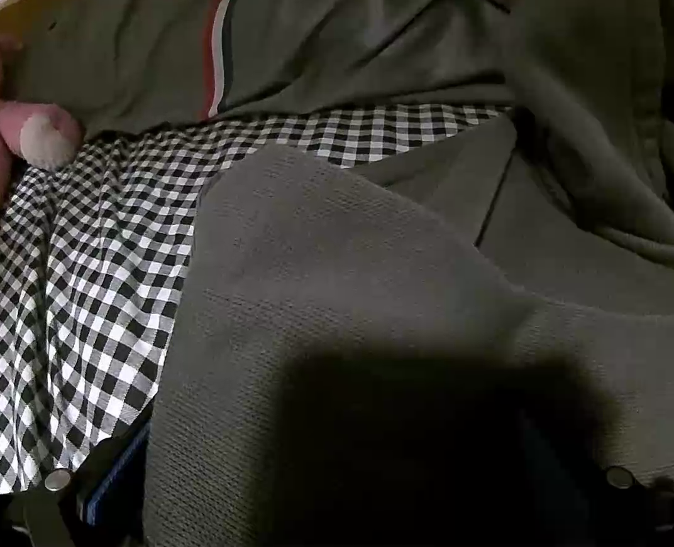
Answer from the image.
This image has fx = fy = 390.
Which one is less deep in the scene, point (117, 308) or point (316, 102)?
Looks like point (117, 308).

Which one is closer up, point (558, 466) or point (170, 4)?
Point (558, 466) is closer.

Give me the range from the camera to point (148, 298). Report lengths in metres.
The depth is 0.158 m.

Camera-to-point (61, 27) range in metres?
About 0.292 m from the camera.

